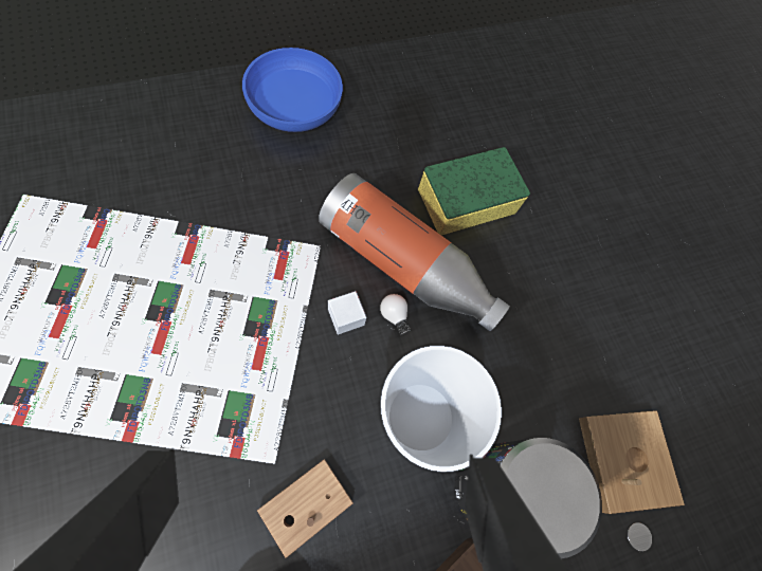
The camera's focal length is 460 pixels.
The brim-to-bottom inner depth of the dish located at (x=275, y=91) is 2.1cm.
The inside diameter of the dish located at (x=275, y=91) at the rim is 10.2cm.
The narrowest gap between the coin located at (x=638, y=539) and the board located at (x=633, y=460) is 1.1cm.
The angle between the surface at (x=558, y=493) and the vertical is 90°.
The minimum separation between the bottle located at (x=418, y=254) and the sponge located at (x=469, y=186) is 2.1cm.
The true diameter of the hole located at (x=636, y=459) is 2.1cm.
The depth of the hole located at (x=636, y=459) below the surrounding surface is 0.7cm.
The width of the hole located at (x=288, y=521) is 0.9cm.
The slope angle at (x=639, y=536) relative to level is 0°.
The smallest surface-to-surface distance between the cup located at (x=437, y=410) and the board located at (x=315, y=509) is 5.5cm.
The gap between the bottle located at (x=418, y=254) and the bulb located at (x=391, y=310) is 0.9cm.
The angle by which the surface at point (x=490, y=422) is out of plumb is 10°.
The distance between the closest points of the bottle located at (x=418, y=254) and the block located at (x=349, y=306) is 3.4cm.
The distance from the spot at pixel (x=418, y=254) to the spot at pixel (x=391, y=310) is 5.9cm.
